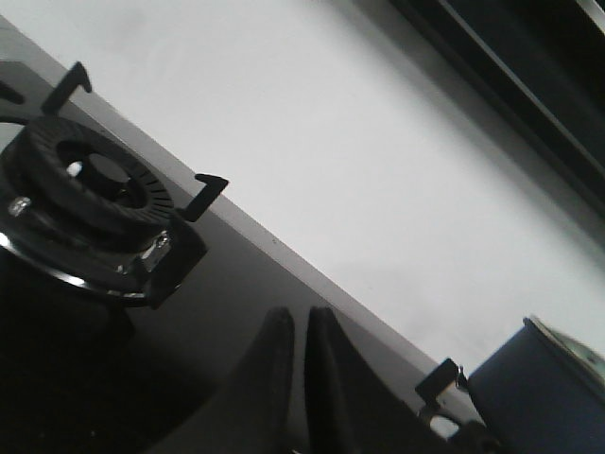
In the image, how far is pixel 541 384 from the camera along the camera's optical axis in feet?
1.158

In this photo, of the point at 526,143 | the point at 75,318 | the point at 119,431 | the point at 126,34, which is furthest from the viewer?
the point at 526,143

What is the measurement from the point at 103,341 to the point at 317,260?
40.1 centimetres

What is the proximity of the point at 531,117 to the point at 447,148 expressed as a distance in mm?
104

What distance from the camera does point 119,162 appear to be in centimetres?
36.4

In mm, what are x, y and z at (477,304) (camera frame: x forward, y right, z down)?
(660, 246, 135)

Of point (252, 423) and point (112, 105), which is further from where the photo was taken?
point (112, 105)

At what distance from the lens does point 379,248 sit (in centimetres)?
62.5

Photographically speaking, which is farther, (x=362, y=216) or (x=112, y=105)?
(x=362, y=216)

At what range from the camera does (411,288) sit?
64.7cm

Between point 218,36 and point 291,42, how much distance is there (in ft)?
0.273

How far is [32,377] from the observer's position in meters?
0.197

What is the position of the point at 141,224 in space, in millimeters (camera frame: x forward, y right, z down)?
(306, -106, 11)

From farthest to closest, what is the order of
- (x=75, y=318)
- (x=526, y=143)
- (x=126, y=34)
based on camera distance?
1. (x=526, y=143)
2. (x=126, y=34)
3. (x=75, y=318)

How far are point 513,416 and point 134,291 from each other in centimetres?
29.2

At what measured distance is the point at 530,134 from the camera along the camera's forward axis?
0.534m

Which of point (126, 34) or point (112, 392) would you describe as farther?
point (126, 34)

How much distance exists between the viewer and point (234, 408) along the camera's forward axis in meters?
0.066

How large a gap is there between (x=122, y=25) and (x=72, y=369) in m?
0.432

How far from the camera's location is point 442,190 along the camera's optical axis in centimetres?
60.5

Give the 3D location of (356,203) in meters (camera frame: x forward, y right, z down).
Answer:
(0.604, 0.070, -0.005)

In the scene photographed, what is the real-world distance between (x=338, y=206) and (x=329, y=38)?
0.205 m

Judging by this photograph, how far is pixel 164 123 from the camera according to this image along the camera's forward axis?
0.563 metres
